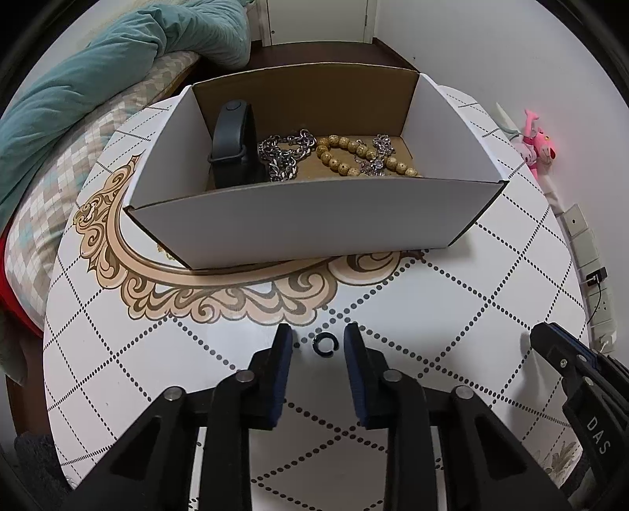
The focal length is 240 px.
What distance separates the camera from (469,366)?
120 millimetres

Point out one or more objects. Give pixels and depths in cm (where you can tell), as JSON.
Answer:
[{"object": "silver chain", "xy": [285, 153]}, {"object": "tan ornament", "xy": [220, 291], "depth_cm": 13.9}, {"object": "teal duvet", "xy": [98, 79]}, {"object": "white cardboard box", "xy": [314, 224], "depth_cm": 11.0}, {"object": "wooden bead bracelet", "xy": [350, 155]}, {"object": "small dark open ring", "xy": [325, 345]}]

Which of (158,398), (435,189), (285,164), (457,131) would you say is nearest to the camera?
(158,398)

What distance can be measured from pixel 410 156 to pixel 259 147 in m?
0.127

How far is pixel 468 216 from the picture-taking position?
0.369 ft

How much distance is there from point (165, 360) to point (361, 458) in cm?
13.1

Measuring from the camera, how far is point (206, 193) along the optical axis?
0.264 ft

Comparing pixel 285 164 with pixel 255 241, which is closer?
pixel 255 241

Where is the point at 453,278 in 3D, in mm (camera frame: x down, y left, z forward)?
(7, -90, 142)

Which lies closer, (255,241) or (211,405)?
(211,405)

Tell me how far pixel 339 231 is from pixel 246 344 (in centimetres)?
8.0

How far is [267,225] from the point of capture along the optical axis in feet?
0.347

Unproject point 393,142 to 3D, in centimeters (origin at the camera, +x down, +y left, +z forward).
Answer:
(-11.1, -6.8, 18.6)

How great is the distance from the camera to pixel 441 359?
12.3 cm

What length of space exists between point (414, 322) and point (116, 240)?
9.36 inches

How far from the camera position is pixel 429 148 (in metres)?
0.149

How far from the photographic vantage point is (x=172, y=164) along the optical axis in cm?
11.3

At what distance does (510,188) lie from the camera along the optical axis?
176 millimetres
